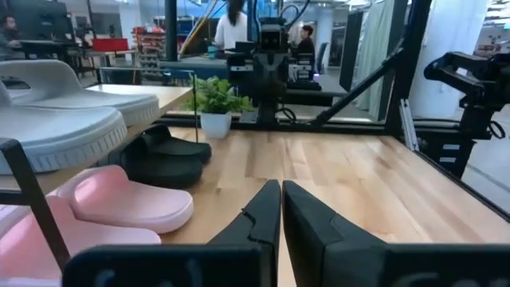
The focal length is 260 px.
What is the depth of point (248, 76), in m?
0.660
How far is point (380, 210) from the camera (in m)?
0.429
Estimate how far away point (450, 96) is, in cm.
374.5
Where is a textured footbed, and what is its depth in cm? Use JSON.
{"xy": [66, 136], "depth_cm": 18.4}
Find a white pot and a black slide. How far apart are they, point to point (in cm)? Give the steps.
White pot: pixel (215, 122), depth ≈ 67.7 cm
Black slide: pixel (165, 144), depth ≈ 56.1 cm
Offset in the image plane ≈ 10.8 cm
Depth offset = 67.7 − 56.1 = 11.6 cm
Total distance = √(offset in the image plane² + depth offset²) = √(10.8² + 11.6²) = 15.8 cm
